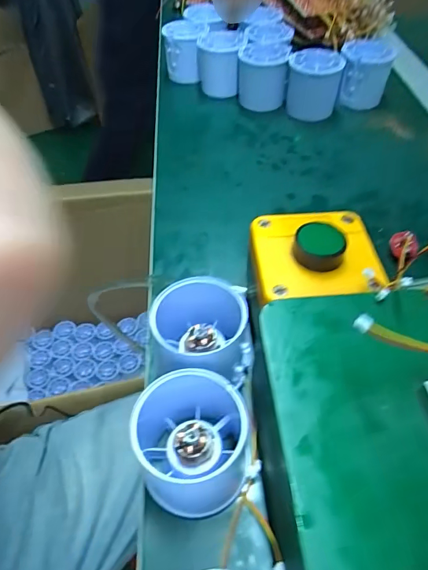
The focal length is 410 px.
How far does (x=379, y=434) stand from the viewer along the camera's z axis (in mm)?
160

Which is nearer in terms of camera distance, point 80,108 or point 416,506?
point 416,506

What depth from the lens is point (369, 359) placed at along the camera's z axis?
0.178 meters

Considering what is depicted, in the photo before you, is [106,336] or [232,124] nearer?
[232,124]

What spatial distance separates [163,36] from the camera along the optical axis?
47.4 centimetres

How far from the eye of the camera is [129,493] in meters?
0.421

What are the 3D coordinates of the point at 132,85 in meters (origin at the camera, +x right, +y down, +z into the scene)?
(-0.255, -0.621, 1.272)

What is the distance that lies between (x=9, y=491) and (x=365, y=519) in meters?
0.357

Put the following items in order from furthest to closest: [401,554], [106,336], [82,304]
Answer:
[82,304] → [106,336] → [401,554]

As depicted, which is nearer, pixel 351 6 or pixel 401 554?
pixel 401 554

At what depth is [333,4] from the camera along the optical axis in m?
0.555

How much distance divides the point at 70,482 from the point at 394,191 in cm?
41.1

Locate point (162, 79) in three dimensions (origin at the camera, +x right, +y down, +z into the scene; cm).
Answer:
(-6.7, -26.5, 52.6)

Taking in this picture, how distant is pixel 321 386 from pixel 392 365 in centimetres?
3.2

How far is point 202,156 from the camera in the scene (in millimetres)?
403

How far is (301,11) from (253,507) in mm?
596

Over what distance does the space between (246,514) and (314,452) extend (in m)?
0.072

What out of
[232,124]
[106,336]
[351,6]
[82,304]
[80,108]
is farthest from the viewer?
[80,108]

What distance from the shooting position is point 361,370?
176mm

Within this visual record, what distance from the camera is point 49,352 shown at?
106.1cm

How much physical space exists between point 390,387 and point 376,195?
0.235 metres

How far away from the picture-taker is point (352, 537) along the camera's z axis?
13.8 cm

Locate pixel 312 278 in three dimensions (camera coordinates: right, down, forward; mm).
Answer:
(53, -4, 221)
